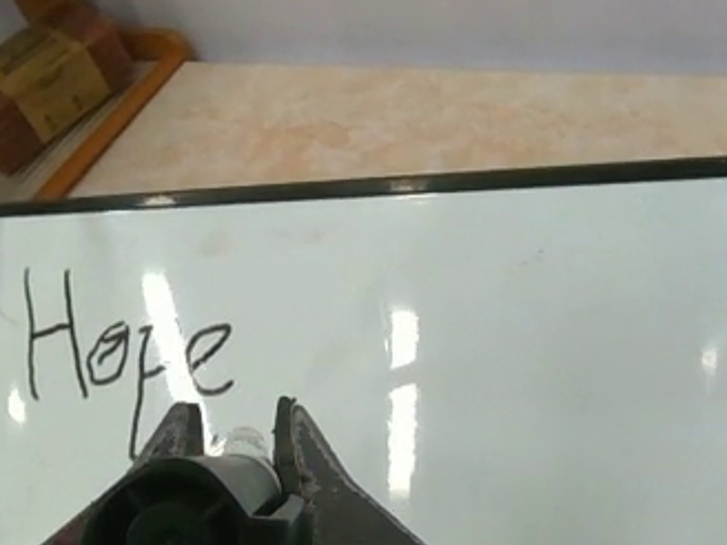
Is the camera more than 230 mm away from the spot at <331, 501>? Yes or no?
no
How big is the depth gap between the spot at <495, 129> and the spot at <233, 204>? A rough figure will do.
339 mm
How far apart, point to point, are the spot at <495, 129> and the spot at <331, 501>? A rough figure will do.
533 mm
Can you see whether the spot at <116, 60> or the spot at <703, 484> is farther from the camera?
the spot at <116, 60>
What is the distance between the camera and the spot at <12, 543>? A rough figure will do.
297 mm
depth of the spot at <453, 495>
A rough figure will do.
253 mm
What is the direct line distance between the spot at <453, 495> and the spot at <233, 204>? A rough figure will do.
110 mm
